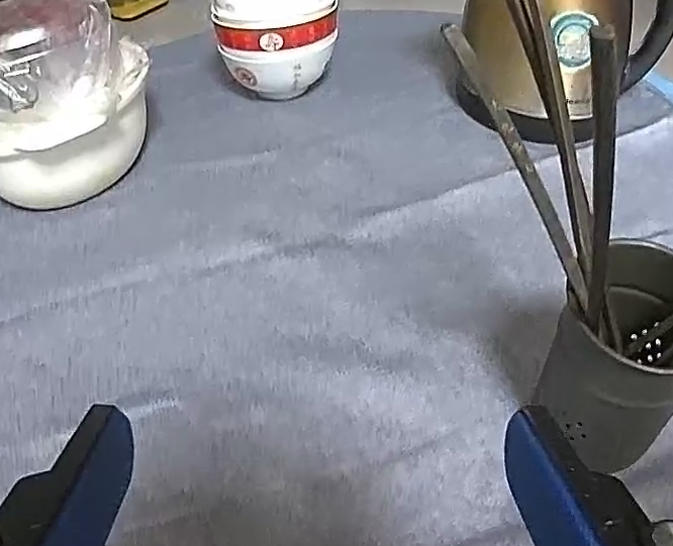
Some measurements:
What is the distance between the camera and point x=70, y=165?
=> 441 mm
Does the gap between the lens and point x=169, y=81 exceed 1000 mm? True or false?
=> false
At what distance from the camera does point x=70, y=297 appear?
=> 407 mm
